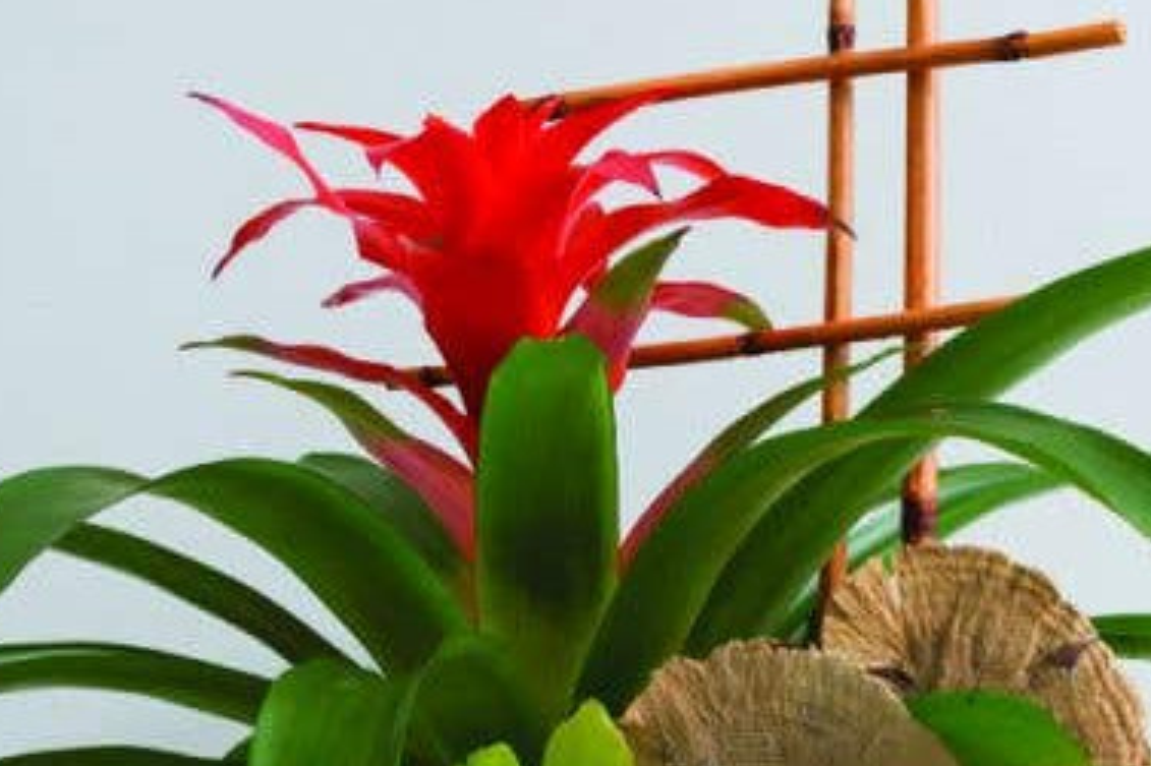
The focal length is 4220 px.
Prompt: Camera-to-green leaf @ 74,544 range? Measure in m. Number only.
Response: 1.27

Prompt: Camera-to-tropical plant range? Measure in m. Number only.
Response: 1.19

Prompt: Camera-to-bamboo stake @ 841,83 range? Measure in m. Number only.
Response: 1.25

Prompt: Camera-to-red flower bract range? Measure in m. Number only.
Response: 1.20

Prompt: Camera-to-crossed bamboo stick @ 841,132 range? Measure in m. Number only.
Response: 1.27

Prompt: Camera-to-spot at pixel 517,202 range? Measure in m. Number only.
Response: 1.20

